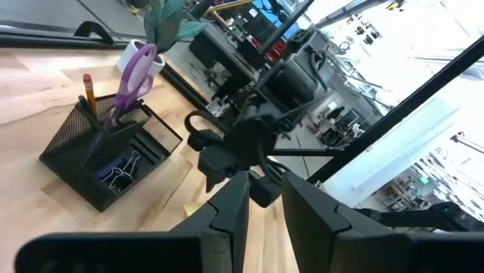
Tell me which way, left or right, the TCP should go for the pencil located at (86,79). Left
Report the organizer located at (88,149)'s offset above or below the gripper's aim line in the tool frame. Down by 6.5 cm
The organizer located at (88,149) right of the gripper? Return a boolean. False
